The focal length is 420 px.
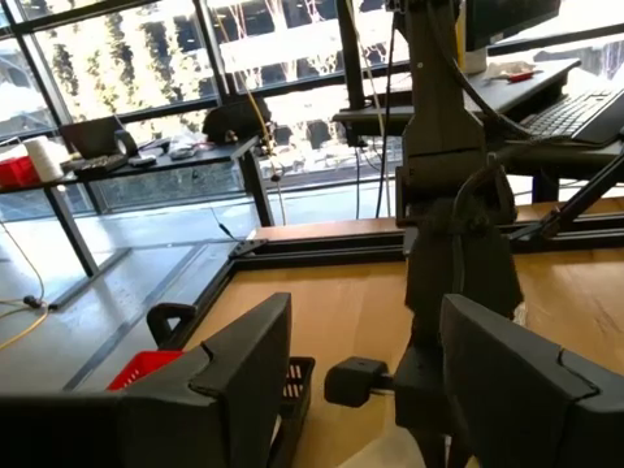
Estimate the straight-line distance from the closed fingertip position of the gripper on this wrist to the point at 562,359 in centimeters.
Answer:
5.0

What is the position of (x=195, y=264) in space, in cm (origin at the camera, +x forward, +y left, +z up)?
(269.2, 73.5, -19.4)

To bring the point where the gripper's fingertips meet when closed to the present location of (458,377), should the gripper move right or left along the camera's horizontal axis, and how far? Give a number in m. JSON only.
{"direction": "right", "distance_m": 0.019}

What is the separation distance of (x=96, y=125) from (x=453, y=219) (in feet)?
8.115

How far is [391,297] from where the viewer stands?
0.598 m

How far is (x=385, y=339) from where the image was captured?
519 millimetres

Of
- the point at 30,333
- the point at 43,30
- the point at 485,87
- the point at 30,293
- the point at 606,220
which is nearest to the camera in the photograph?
the point at 606,220

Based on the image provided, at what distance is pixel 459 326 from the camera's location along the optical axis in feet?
0.298

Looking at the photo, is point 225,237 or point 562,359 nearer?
point 562,359

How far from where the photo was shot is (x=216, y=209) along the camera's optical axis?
3.508 metres

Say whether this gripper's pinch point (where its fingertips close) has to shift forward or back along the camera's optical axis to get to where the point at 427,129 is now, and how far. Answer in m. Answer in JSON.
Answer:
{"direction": "forward", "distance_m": 0.221}

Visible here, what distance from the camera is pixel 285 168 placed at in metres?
3.386

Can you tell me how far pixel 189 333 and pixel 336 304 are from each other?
214mm

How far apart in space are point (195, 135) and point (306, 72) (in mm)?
1160

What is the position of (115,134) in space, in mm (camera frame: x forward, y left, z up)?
(2253, 1038, 525)

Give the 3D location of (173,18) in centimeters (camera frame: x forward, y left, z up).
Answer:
(311.0, 101.1, 157.5)

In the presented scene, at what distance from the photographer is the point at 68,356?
2079 millimetres

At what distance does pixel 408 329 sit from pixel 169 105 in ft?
10.941

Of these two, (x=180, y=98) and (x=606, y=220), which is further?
(x=180, y=98)

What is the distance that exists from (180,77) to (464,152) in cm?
338.5

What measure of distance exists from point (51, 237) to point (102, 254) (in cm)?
83.4

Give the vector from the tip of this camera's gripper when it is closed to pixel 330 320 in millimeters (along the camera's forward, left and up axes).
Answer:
(469, -13, -99)

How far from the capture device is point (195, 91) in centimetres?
331.6

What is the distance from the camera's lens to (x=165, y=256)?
2.887m

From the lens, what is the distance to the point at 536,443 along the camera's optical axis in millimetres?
64

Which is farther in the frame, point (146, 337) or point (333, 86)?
point (333, 86)

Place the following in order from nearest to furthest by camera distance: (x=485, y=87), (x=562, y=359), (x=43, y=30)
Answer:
1. (x=562, y=359)
2. (x=485, y=87)
3. (x=43, y=30)
